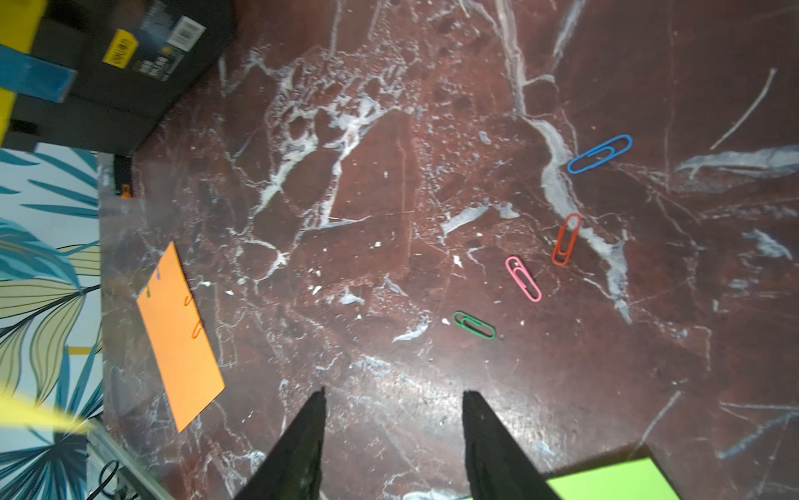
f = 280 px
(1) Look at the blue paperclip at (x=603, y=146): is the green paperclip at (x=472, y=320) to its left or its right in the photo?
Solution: left
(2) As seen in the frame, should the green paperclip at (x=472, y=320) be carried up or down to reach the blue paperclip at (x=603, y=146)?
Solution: up
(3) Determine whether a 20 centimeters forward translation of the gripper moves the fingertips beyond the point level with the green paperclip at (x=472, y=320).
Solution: yep
